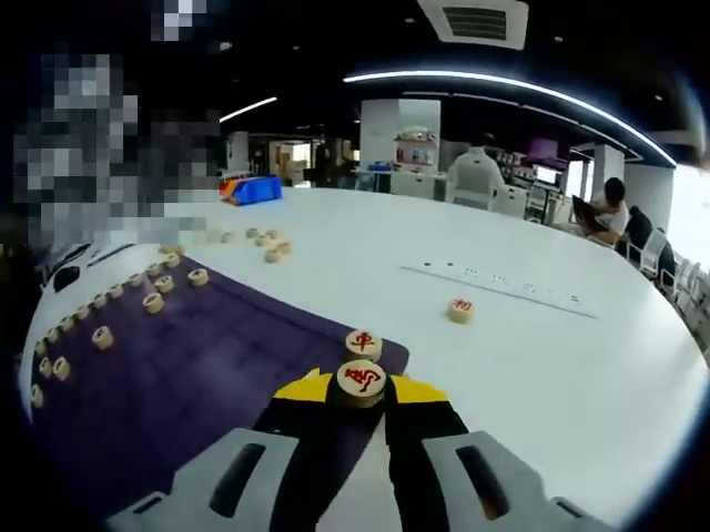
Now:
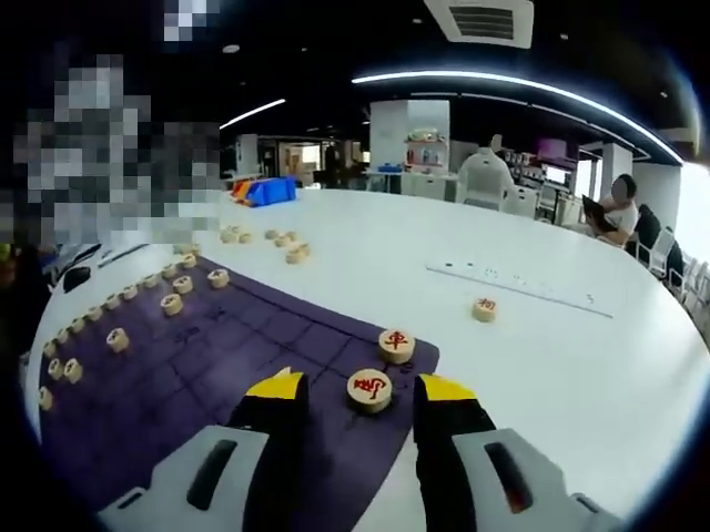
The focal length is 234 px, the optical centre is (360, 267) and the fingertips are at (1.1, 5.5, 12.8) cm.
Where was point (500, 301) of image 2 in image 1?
[477, 302]
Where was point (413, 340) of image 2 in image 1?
[380, 341]
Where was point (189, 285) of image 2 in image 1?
[170, 284]
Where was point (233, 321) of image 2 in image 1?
[209, 320]
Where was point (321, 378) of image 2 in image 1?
[287, 377]
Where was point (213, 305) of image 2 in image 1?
[192, 304]
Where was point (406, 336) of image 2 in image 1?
[373, 337]
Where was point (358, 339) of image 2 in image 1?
[328, 339]
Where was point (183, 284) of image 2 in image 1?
[165, 283]
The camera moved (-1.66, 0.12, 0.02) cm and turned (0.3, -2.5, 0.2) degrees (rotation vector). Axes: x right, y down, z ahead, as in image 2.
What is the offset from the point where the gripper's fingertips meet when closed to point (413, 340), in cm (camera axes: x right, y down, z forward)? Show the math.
Same point in image 1: (380, 341)
Lens distortion: too large to triangulate
Depth ≈ 16.2 cm
Right of the camera ≈ 3.9 cm
Down from the camera ≈ 5.4 cm
From the fingertips = (right, down, depth) − fingertips = (3.9, 5.4, 16.2) − (1.1, 5.5, 12.8) = (2.8, -0.1, 3.4) cm
Between the fingers? no
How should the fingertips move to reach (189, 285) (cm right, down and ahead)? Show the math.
Same point in image 1: (170, 284)
Lens distortion: too large to triangulate
Depth ≈ 23.3 cm
Right of the camera ≈ -21.2 cm
Down from the camera ≈ 2.2 cm
From the fingertips = (right, down, depth) − fingertips = (-21.2, 2.2, 23.3) − (1.1, 5.5, 12.8) = (-22.3, -3.3, 10.5) cm
Between the fingers? no
